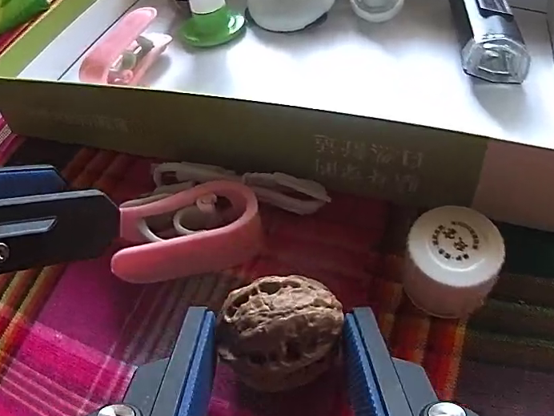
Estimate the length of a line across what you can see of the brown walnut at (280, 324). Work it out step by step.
True span ≈ 2.9 cm
Edge pixels: (280, 276), (280, 392)
Apparent span = 392 - 276 = 116 px
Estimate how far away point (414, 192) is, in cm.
14.9
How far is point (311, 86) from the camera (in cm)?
20.0
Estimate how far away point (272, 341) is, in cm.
10.8
